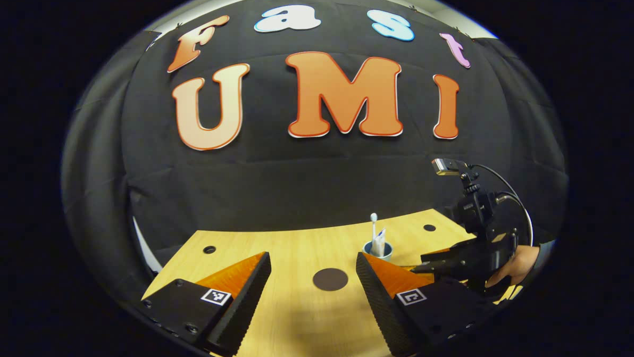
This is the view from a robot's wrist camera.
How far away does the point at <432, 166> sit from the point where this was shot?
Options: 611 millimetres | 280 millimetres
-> 611 millimetres
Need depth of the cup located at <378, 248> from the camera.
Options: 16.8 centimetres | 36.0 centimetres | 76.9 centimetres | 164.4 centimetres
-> 36.0 centimetres
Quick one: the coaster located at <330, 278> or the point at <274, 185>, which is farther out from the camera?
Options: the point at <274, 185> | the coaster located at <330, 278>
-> the point at <274, 185>
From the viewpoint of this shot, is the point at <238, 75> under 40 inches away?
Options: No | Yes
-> Yes
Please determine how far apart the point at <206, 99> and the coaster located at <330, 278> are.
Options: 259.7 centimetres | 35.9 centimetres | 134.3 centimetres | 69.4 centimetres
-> 69.4 centimetres
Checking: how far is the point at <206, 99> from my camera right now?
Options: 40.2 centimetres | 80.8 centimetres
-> 40.2 centimetres
